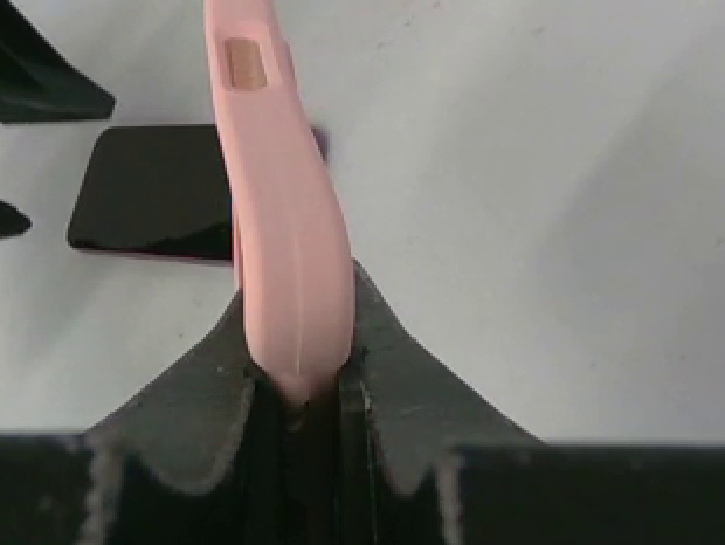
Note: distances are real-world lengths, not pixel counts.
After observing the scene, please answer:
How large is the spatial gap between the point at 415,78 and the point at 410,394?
0.339m

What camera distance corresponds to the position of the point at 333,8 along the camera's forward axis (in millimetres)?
448

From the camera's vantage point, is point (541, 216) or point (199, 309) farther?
point (199, 309)

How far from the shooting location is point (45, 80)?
1.268 feet

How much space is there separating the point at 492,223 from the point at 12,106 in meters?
0.203

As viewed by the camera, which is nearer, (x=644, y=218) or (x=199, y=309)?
(x=644, y=218)

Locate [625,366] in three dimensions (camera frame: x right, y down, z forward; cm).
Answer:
(9.3, 3.3, 33.6)

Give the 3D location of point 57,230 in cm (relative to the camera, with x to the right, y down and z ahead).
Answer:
(-16.8, -2.3, 49.5)

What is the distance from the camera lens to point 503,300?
36.4 centimetres

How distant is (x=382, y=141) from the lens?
0.412 metres

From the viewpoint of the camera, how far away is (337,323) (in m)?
0.101

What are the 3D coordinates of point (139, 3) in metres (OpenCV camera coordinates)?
(-0.131, -0.158, 0.519)

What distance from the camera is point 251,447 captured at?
77 millimetres

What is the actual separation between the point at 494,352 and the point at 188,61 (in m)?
0.239

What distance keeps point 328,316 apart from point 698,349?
0.256 m

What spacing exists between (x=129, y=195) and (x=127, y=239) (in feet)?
0.083

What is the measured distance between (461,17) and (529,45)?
1.52 inches

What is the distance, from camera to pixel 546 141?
375mm

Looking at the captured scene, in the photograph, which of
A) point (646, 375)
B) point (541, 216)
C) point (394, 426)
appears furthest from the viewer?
point (541, 216)

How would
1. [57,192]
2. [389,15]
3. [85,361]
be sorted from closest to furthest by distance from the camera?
[389,15]
[85,361]
[57,192]

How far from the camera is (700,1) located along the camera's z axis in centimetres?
36.1

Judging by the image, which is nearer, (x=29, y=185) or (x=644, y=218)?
(x=644, y=218)

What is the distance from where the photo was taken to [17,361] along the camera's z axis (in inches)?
18.92
